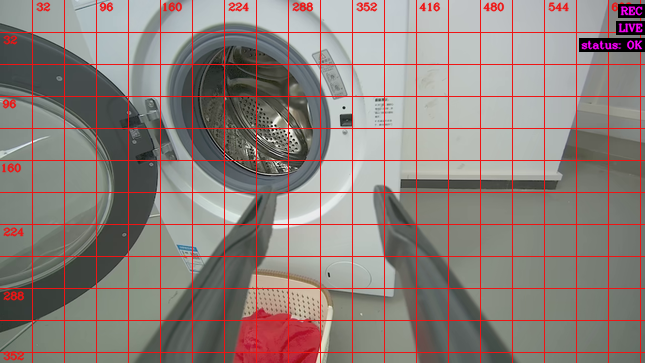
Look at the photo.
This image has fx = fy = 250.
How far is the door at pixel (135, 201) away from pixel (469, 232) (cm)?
97.6 cm
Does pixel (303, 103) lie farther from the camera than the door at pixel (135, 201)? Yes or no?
Yes
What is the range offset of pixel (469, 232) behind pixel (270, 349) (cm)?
35.8 cm
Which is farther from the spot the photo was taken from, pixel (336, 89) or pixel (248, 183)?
Pixel (248, 183)
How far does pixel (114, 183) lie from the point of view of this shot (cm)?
47.3 cm
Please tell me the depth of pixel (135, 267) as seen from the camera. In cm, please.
88.6 cm
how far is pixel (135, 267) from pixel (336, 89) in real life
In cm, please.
95.8 cm
